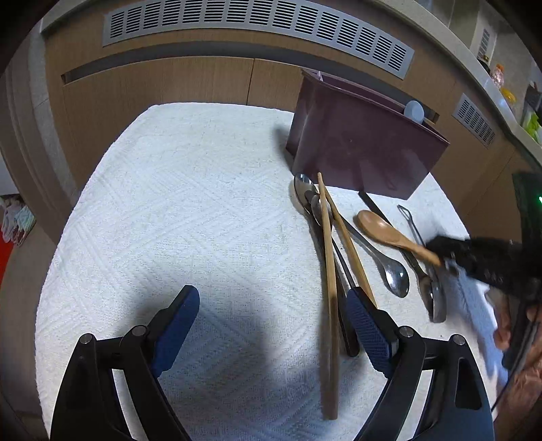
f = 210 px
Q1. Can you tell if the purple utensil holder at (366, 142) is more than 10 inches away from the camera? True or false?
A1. False

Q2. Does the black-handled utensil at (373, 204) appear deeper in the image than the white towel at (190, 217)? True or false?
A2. True

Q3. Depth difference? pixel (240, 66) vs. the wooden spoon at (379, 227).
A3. ~3.8 inches

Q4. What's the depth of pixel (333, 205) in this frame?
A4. ~7.3 inches

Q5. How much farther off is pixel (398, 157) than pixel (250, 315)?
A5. ~2.5 inches

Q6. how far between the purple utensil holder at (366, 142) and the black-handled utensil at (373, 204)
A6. ~2.8 inches

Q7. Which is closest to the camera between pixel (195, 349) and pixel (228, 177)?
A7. Pixel (195, 349)

